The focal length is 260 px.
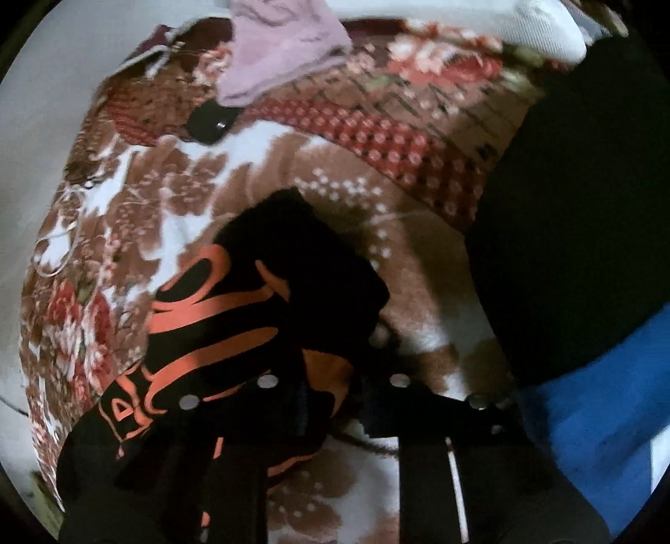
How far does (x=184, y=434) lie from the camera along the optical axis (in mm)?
54

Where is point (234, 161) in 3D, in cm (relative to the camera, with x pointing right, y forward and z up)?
(-9.5, 21.4, 10.5)

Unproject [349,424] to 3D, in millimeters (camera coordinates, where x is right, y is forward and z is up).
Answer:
(8, 116, -79)

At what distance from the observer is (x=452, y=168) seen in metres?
0.146

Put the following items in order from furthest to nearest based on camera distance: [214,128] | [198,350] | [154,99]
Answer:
[154,99]
[214,128]
[198,350]

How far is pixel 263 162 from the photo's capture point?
20.2 centimetres

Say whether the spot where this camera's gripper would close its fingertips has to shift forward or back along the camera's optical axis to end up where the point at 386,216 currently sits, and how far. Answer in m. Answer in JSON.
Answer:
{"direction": "forward", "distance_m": 0.023}

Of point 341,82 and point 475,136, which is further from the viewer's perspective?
point 341,82

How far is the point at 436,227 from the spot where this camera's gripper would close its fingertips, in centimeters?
8.6

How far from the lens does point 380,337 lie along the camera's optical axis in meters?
0.133

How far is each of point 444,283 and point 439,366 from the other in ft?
0.144

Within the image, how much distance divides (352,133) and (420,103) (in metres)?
0.065

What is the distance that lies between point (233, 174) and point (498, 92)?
0.818 ft

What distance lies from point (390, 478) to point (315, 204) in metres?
0.178

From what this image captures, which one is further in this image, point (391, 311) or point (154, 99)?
point (154, 99)

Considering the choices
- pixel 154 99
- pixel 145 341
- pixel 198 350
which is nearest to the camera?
pixel 198 350

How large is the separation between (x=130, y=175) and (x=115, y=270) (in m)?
0.142

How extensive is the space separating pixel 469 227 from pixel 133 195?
0.365 m

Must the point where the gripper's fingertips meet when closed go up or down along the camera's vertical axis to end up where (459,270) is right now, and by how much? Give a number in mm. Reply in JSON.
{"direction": "up", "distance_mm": 37}

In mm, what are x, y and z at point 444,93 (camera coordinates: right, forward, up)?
(93, 164, 151)

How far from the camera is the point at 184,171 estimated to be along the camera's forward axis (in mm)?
232

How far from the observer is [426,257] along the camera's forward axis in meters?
0.137

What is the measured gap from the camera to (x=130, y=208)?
24.5cm

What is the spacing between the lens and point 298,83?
0.221 m

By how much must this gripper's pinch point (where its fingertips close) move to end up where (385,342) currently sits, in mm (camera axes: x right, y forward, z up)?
(26, 2, -1)

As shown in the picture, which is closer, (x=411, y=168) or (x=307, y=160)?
(x=411, y=168)

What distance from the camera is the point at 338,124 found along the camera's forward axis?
0.618 feet
